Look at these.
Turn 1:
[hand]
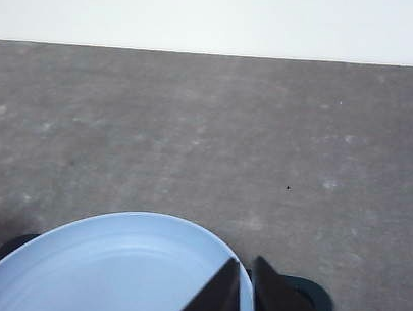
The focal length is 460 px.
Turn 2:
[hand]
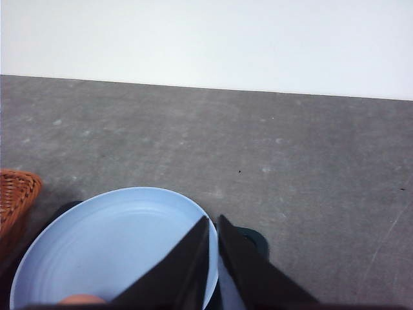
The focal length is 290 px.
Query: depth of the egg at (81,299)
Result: 24.8 cm
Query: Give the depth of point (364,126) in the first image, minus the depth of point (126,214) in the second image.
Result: 15.7 cm
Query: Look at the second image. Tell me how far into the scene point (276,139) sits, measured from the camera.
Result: 51.4 cm
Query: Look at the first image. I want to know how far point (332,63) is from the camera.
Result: 65.6 cm
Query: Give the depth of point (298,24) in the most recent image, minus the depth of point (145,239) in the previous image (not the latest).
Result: 20.9 cm
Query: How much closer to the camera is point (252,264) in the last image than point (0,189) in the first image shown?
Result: 39.1 cm
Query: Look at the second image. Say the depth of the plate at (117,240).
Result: 33.8 cm
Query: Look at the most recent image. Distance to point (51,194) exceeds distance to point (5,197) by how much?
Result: 5.5 cm
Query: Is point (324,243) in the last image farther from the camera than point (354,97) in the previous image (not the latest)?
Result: no
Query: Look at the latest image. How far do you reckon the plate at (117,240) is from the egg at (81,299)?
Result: 9.3 cm
